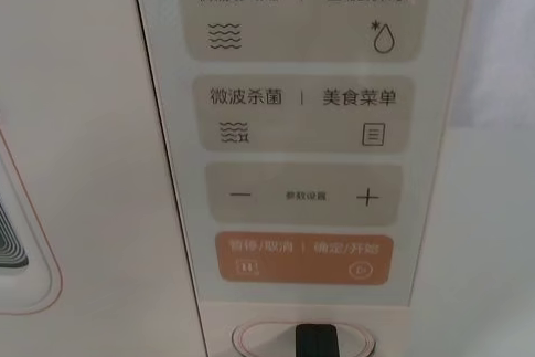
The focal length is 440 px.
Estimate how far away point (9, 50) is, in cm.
11.3
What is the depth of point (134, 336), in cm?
17.9
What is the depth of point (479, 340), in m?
0.222
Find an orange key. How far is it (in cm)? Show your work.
Position in the image: (305, 259)
Edges: (217, 256), (390, 260)
Size in the image = sqrt((390 - 217)^2 + (260 - 256)^2) = 173 px
Actual size ≈ 5.9 cm
Distance from the camera = focal length * actual size / size in the image = 440 * 5.9 / 173 = 15.0 cm
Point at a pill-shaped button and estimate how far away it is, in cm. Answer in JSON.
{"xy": [263, 339], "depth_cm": 17.4}
